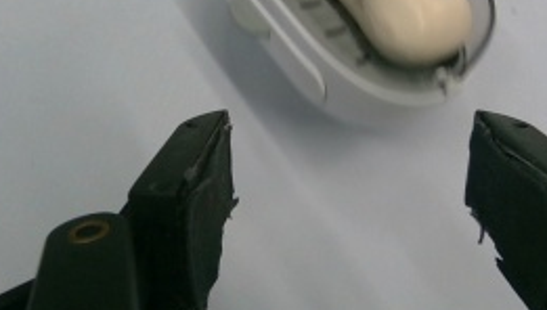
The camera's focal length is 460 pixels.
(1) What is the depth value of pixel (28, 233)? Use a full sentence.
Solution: The camera sees pixel (28, 233) at a depth of 197 mm.
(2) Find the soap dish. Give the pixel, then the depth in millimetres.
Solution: (344, 5), 168 mm
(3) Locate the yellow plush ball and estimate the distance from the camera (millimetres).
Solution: This image doesn't seem to have a yellow plush ball in it.
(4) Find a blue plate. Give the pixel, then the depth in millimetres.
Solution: The camera can't see the blue plate from here.
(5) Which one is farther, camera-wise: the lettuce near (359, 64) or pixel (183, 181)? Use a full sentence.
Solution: I'd need a view that shows the lettuce, and this one doesn't.
